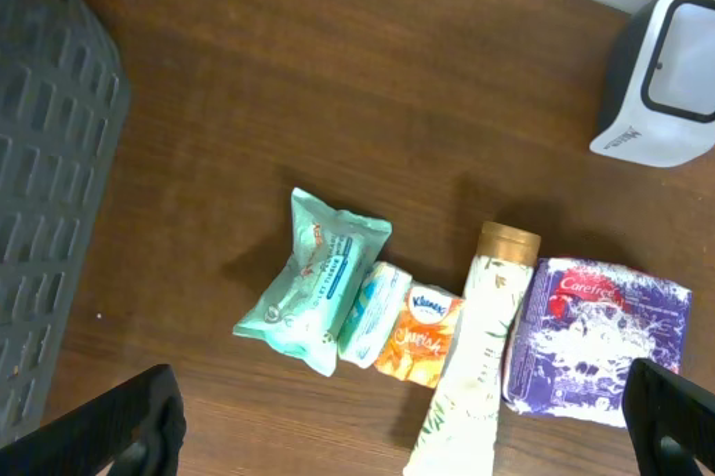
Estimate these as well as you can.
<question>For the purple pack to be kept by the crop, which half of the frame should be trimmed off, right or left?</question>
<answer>left</answer>
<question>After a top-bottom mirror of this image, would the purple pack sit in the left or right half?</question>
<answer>right</answer>
